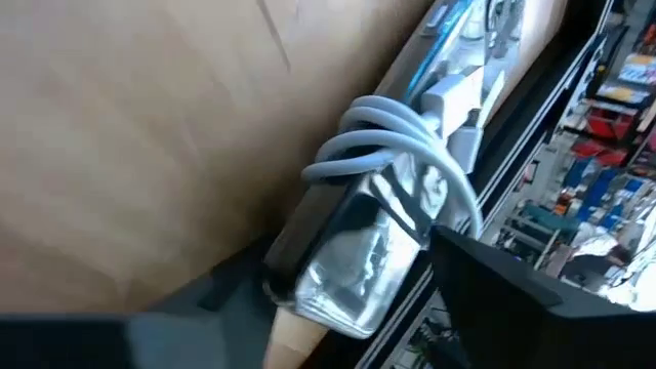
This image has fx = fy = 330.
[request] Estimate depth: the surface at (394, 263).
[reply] Approximately 3.9 in
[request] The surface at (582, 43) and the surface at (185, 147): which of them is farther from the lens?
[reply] The surface at (582, 43)
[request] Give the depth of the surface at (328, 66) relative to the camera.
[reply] Approximately 3.4 in
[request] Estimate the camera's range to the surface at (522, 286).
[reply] Approximately 2.5 in
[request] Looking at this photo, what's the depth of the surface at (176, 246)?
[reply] Approximately 2.9 in
